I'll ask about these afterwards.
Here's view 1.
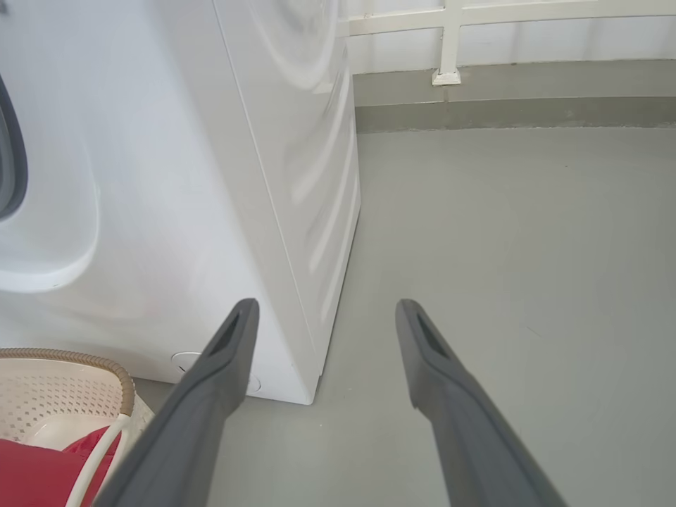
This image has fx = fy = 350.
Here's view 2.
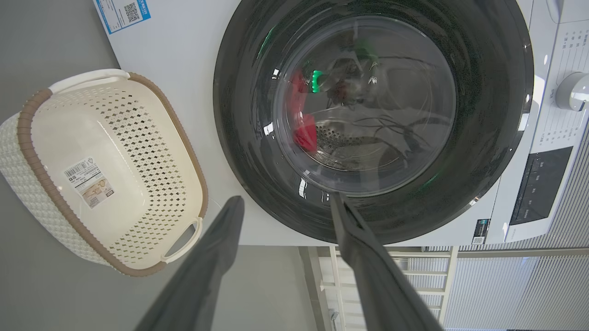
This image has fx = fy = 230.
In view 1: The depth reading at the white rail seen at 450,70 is 0.820 m.
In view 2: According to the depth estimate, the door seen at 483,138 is 0.305 m from the camera.
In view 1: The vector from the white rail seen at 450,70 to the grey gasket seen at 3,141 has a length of 0.860 m.
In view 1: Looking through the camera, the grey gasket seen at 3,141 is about 0.201 m away.
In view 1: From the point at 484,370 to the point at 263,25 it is 0.416 m.
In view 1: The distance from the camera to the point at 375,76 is 0.944 m.
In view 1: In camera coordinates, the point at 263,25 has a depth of 0.208 m.
